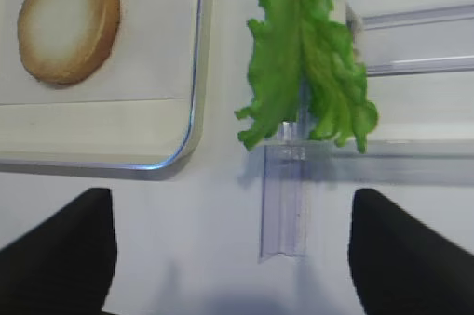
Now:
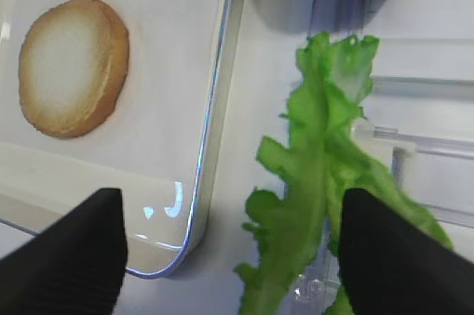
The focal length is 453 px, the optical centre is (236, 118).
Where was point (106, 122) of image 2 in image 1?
[103, 65]
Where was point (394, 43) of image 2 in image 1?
out of view
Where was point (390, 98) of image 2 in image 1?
out of view
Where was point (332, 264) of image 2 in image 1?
[307, 128]
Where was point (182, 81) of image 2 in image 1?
[169, 18]
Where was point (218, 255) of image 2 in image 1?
[213, 149]
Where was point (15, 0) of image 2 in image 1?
out of view
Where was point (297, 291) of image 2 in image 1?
[281, 157]
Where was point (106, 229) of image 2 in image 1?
on the gripper
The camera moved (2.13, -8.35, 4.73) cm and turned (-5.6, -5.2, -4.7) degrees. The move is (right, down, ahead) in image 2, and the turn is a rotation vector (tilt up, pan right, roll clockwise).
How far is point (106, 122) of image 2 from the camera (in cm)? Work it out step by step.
Same point in image 1: (103, 65)
Lens distortion: small
With the camera's turn undone = (103, 65) rotated by (5.6, 5.2, 4.7) degrees = (151, 12)
Shift in y = 12 - 122 = -110 px
Pixels from centre = 12 - 118 = -106 px
Depth = (focal length × move down - pixels from centre × move ahead) / shift = (453 × (-8.35) - (-106) × 4.73) / (-110) = (-3782.55 - (-501.38)) / (-110) = -3281.17 / (-110) = 29.8 cm
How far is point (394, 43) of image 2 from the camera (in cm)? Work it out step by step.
Same point in image 1: out of view, so can't triangulate
Depth by eye ≈ 21.3 cm
